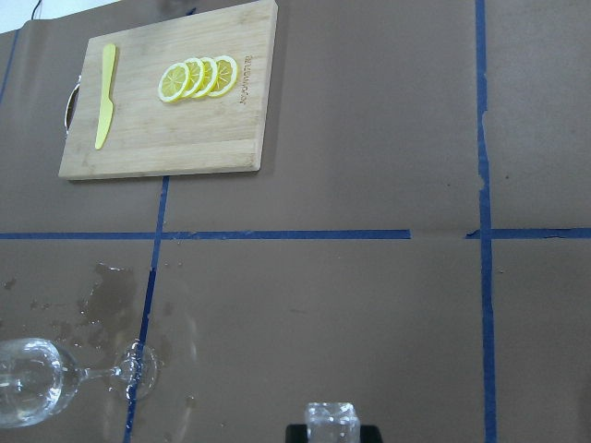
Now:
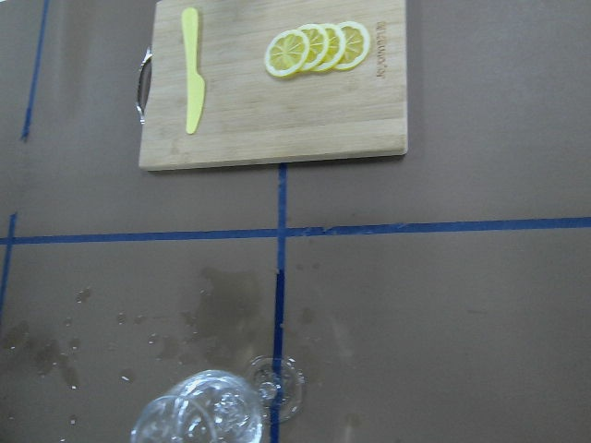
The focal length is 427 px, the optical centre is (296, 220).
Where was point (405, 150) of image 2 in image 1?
[257, 167]
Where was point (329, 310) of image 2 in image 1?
[184, 304]
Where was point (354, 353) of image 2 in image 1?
[198, 342]
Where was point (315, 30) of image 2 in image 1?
[195, 63]
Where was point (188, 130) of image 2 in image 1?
[96, 146]
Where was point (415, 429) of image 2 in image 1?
[236, 411]
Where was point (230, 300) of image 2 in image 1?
[113, 292]
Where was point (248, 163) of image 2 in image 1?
[138, 176]
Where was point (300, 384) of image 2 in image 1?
[156, 368]
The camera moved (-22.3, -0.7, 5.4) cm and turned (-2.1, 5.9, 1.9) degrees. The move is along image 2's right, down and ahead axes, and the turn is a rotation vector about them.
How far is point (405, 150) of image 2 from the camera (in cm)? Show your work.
Match in image 1: (257, 167)
Lens distortion: small
With the camera's turn undone = (257, 167) rotated by (2.1, -5.9, -1.9) degrees = (210, 152)
Parallax in x = 210 - 405 = -195 px
Pixels from centre = 210 - 296 = -86 px
Depth = (focal length × move right - pixels from centre × move ahead) / parallax = (427 × (-22.3) - (-86) × 5.4) / (-195) = (-9522.1 - (-464.4)) / (-195) = -9057.7 / (-195) = 46.4 cm
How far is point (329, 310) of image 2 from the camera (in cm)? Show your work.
Match in image 1: (184, 304)
Lens distortion: small
With the camera's turn undone = (184, 304) rotated by (2.1, -5.9, -1.9) degrees = (139, 295)
Parallax in x = 139 - 329 = -190 px
Pixels from centre = 139 - 296 = -157 px
Depth = (focal length × move right - pixels from centre × move ahead) / parallax = (427 × (-22.3) - (-157) × 5.4) / (-190) = (-9522.1 - (-847.8)) / (-190) = -8674.3 / (-190) = 45.7 cm
